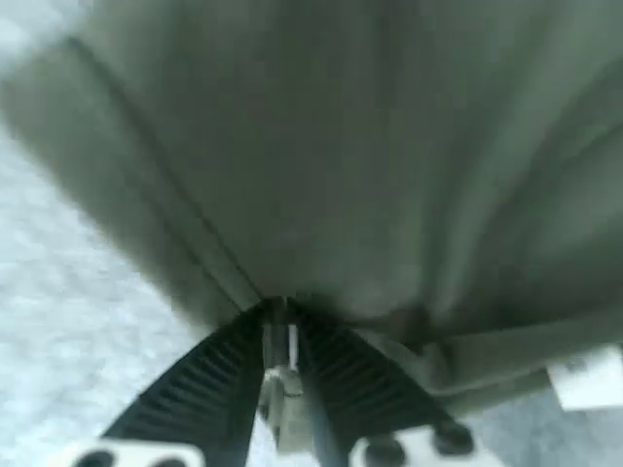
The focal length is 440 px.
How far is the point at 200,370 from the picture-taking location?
0.10m

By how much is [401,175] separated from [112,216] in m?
0.09

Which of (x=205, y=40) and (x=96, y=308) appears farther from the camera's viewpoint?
(x=96, y=308)

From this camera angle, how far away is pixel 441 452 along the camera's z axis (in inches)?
2.90

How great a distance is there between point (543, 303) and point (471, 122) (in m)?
0.06

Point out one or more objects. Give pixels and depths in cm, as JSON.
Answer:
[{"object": "cloth", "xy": [330, 166], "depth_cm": 13.3}]

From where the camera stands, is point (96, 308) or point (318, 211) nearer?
point (318, 211)

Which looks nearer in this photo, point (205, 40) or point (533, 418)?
point (205, 40)

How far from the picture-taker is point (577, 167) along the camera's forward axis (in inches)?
5.18

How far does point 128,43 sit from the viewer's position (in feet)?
0.41

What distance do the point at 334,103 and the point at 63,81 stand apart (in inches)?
3.06

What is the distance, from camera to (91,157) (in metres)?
0.13

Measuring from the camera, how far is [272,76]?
125mm

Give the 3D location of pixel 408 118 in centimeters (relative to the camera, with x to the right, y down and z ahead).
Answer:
(2.9, -3.4, 12.9)

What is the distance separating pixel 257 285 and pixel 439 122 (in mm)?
76

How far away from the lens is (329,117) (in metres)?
0.13

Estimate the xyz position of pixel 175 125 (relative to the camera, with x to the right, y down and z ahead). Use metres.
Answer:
(-0.040, -0.032, 0.131)

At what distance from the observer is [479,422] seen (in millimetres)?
171
